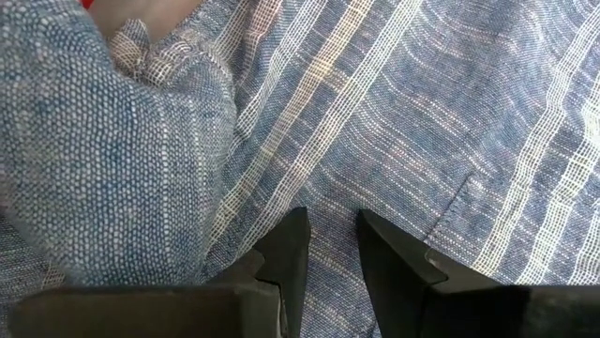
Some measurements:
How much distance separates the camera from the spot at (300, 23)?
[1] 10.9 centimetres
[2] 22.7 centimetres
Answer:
1
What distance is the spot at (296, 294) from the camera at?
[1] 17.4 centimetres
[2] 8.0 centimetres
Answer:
2
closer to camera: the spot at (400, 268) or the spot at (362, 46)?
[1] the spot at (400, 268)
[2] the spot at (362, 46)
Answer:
1
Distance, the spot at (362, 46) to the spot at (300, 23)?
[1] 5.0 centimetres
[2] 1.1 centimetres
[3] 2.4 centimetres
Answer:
3
